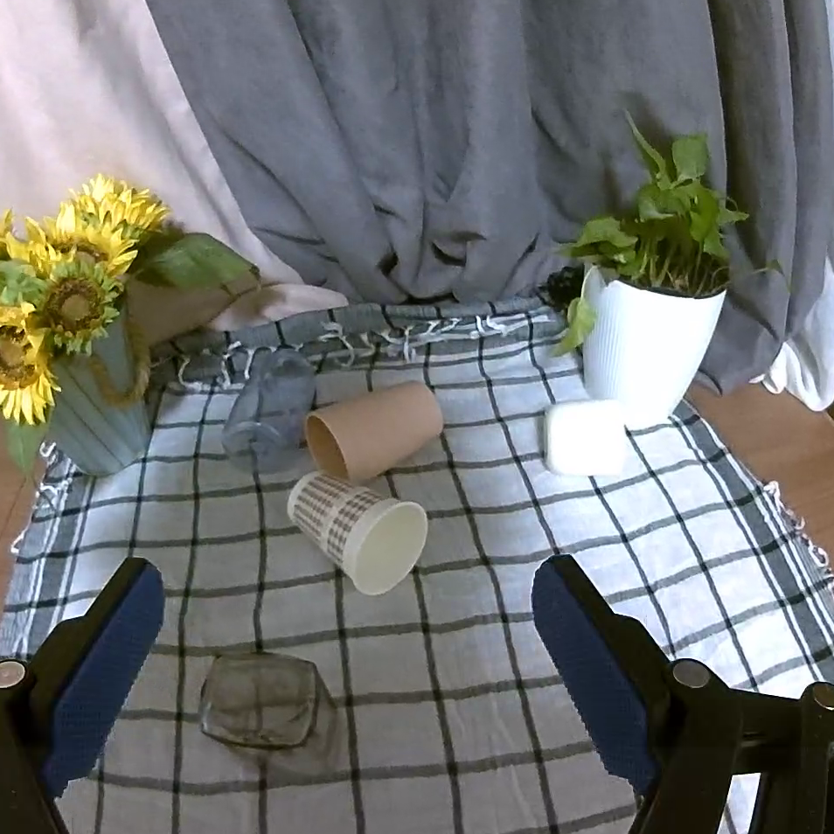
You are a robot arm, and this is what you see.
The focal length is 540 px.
Operator: Suppose a straight sweep across the picture passes the patterned paper cup at (375, 537) and then the blue vase. Does it end on the right or left side?
Robot: left
Operator: Going by the picture, should the white plant pot at (647, 344) be shifted left or right to make it less off-centre?
Robot: left
Operator: Splitting the image with a vertical line between the blue vase and the patterned paper cup at (375, 537), is the patterned paper cup at (375, 537) in the left or right part?
Robot: right
